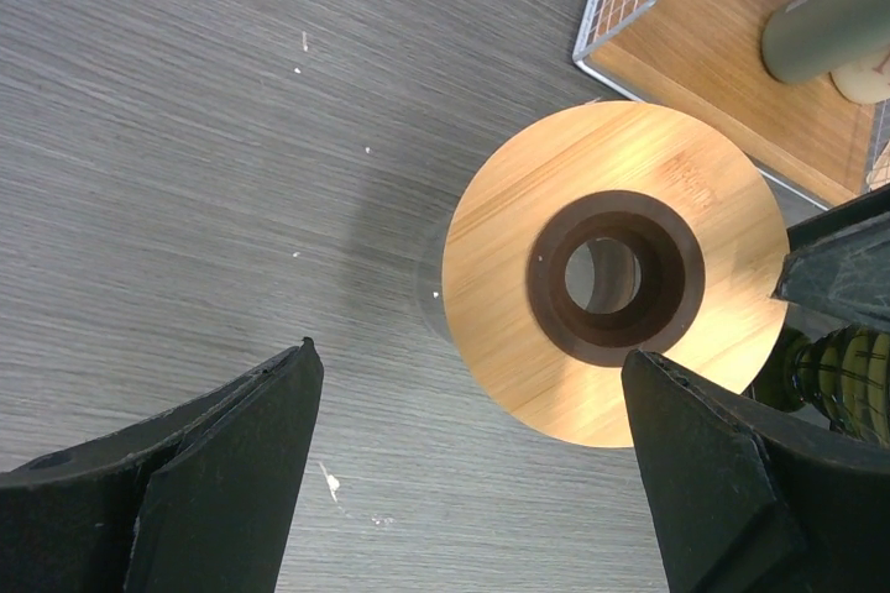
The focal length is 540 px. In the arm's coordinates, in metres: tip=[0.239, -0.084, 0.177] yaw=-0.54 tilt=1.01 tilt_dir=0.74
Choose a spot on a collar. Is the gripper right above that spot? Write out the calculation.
Collar: pixel (518, 321)
Where the gripper would land: (358, 351)
Gap right in the picture ~ 0.026 m
Gap up in the picture ~ 0.013 m
Picture right, in the arm's axes = (cos(yaw), sin(yaw)) = (cos(-0.54), sin(-0.54)) = (0.858, -0.514)
Picture up, in the arm's axes = (-sin(yaw), cos(yaw)) = (0.514, 0.858)
Move = gap right * picture right + gap up * picture up = 0.026 * (0.858, -0.514) + 0.013 * (0.514, 0.858) = (0.029, -0.002) m
New position = tip + move = (0.239, -0.084) + (0.029, -0.002) = (0.268, -0.086) m
Length of the move = sqrt(0.029**2 + (-0.002)**2) = 0.029 m
Lined up (within 0.02 m)? 0.029 >= 0.02, so no
